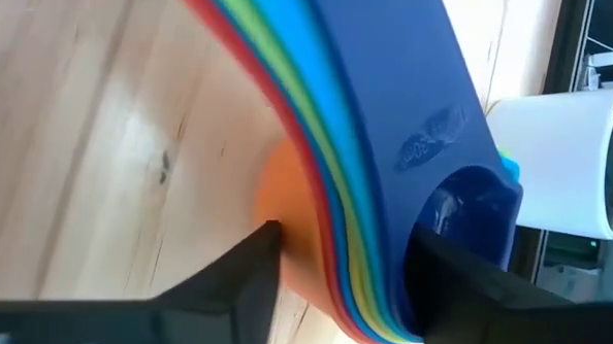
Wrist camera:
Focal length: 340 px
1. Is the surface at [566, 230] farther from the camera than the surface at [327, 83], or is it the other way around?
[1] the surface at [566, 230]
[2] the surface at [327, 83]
[1]
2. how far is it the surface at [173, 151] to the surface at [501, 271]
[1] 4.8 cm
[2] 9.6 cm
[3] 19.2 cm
[2]
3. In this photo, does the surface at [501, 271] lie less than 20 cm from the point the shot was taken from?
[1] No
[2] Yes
[2]
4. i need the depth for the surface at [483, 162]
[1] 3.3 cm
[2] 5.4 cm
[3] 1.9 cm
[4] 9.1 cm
[4]
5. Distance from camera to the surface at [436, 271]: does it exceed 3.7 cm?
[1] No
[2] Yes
[2]
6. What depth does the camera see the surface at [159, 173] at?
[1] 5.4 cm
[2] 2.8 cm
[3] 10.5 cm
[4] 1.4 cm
[3]
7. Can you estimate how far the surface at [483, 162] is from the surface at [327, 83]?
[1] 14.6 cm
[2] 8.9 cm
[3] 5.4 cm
[3]
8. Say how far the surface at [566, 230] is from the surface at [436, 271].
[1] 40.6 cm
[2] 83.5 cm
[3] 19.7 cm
[3]
